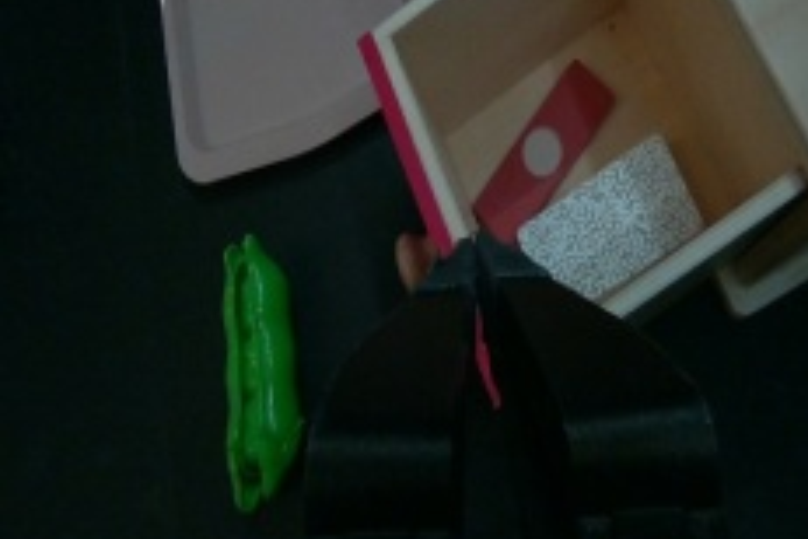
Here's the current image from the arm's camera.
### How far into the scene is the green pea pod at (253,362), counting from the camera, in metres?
Roughly 0.243m.

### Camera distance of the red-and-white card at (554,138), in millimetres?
Roughly 266mm.

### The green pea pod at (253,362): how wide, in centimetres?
Roughly 3.0cm.

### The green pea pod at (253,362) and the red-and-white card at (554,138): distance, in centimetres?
Roughly 15.9cm.

